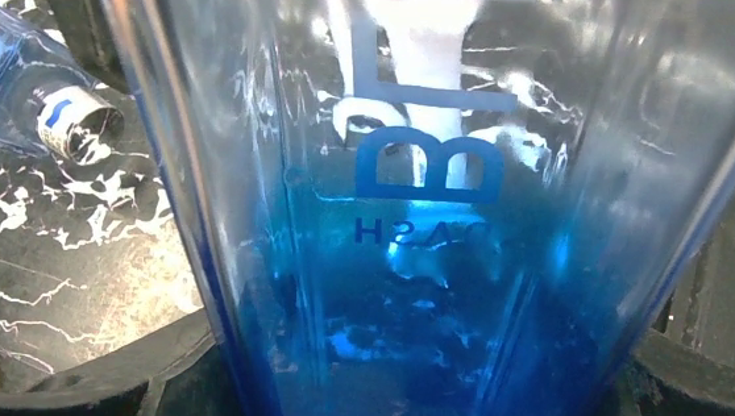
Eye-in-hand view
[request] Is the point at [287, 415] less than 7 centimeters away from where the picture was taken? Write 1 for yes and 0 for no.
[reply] 0
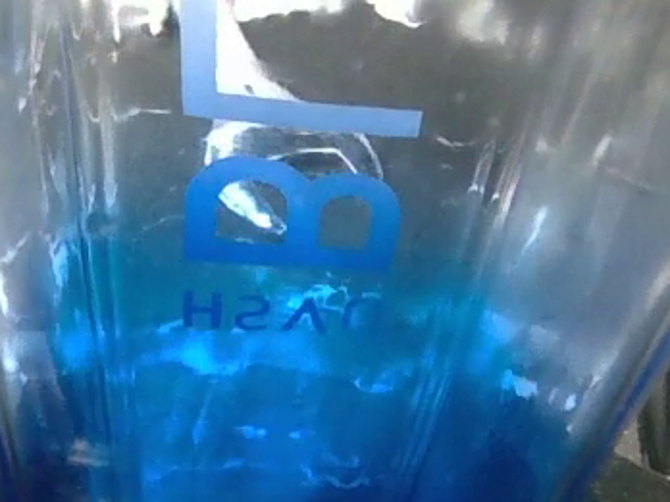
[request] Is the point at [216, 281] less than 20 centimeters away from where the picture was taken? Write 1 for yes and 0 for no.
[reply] 1
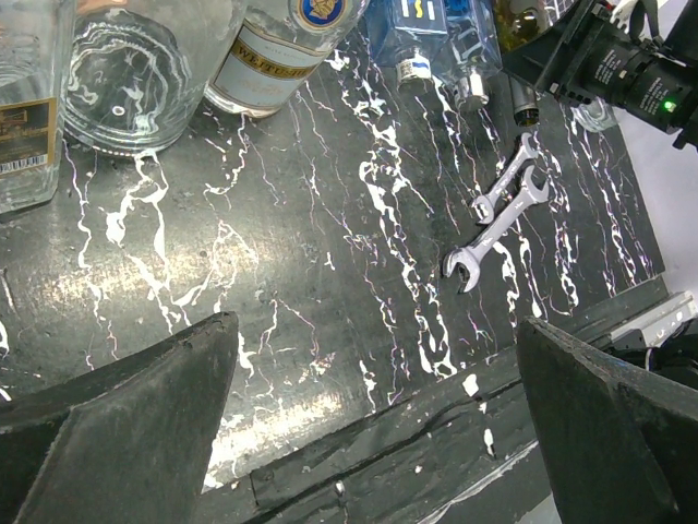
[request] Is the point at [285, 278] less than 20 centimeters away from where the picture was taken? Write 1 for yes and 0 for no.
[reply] 0
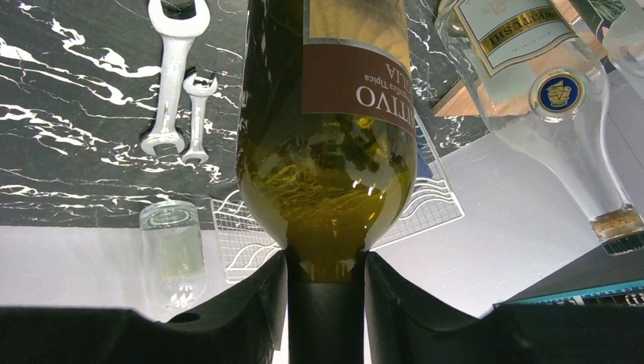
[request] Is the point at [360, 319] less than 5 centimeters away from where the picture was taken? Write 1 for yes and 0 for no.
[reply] 0
